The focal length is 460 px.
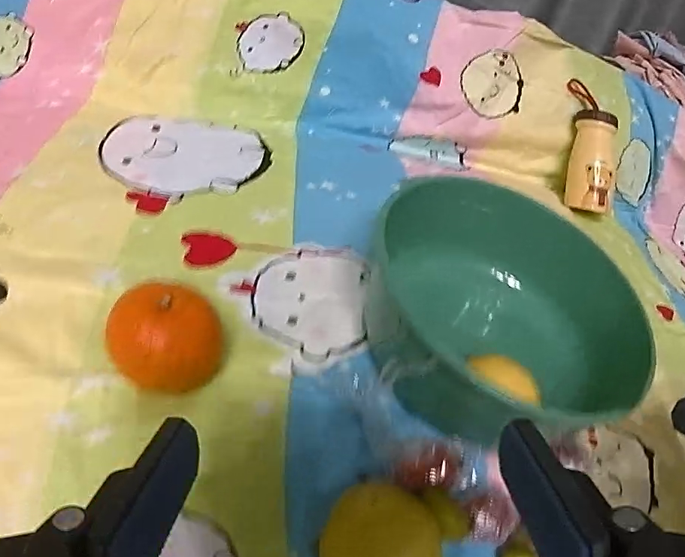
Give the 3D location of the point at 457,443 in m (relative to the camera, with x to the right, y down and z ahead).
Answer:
(0.060, 0.086, 0.224)

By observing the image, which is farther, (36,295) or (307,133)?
(307,133)

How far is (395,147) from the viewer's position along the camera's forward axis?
0.557m

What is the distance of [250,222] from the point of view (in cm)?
36.0

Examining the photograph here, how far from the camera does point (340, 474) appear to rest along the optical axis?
0.741ft

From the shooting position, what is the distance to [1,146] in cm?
33.9

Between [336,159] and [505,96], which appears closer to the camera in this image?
[336,159]

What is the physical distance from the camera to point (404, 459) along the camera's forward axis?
8.62 inches

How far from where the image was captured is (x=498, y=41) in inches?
19.72

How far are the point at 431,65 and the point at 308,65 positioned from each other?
14.7cm

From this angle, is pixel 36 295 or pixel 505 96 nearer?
pixel 36 295

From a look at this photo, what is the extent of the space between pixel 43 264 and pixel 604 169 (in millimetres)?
613

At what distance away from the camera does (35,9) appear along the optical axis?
1.257ft

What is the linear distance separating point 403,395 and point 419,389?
2.2 cm

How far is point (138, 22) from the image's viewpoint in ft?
1.411

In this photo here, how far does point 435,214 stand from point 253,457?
0.701 feet

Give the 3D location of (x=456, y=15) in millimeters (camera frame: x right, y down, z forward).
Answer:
(144, -344, 517)

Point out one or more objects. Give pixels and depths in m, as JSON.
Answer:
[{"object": "big yellow fruit", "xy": [381, 549], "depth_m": 0.158}, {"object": "cloth", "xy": [37, 233], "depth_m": 0.285}]
